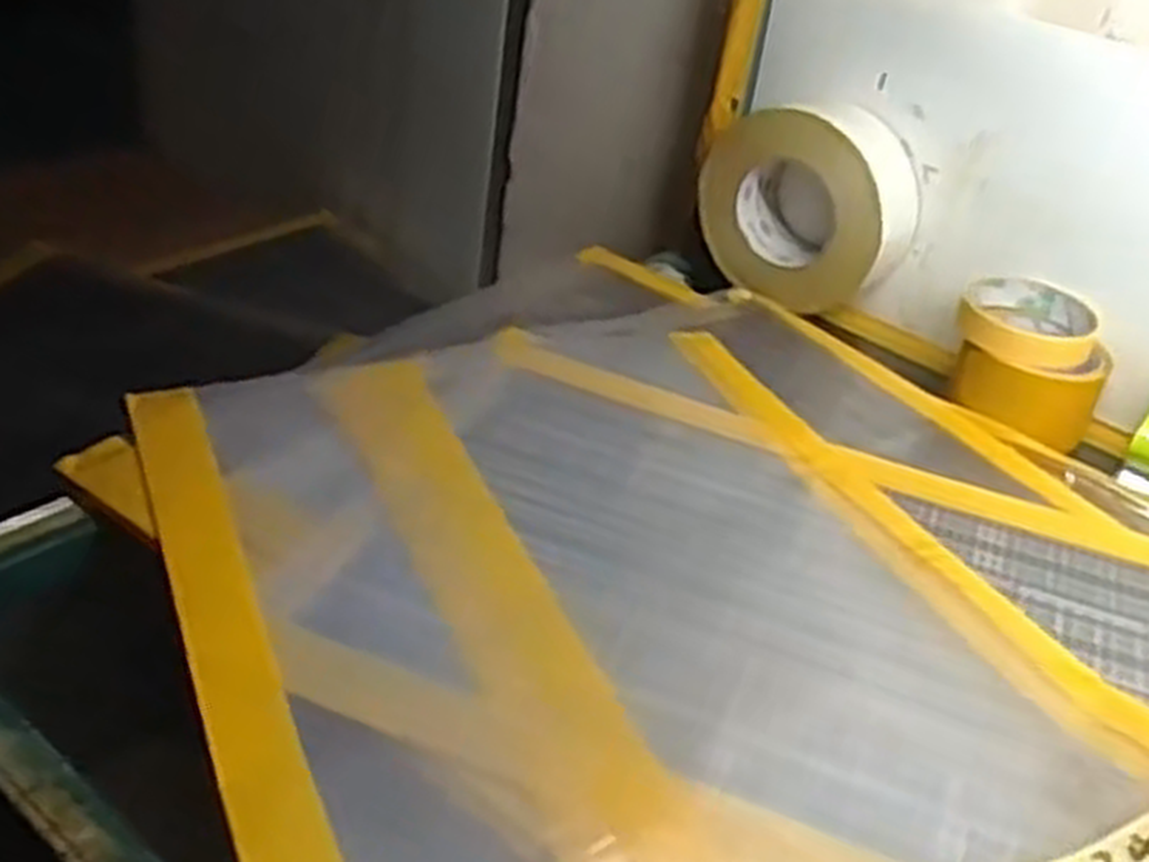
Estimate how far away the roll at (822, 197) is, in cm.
84.7
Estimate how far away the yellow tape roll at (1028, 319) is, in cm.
77.0
